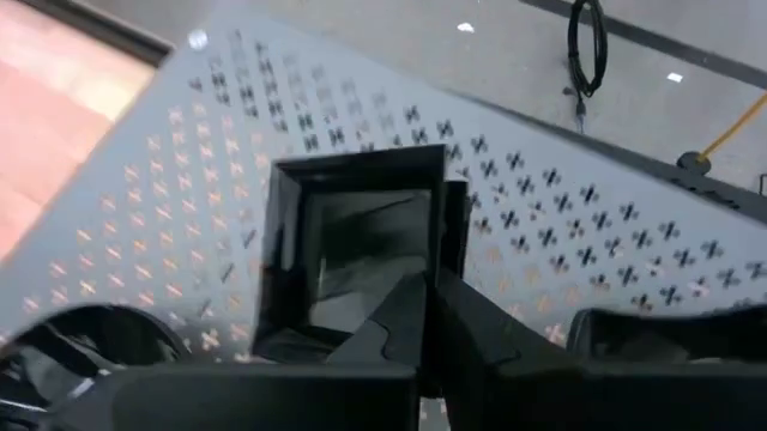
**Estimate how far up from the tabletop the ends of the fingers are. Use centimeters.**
3.9 centimeters.

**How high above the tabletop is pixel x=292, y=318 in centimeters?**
1.9 centimeters.

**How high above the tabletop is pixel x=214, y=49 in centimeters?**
0.0 centimeters.

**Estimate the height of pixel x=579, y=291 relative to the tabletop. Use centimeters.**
0.0 centimeters.

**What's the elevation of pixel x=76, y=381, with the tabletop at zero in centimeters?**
2.3 centimeters.

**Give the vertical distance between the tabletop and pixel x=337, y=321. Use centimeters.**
1.9 centimeters.

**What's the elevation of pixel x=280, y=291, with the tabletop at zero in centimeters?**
2.3 centimeters.

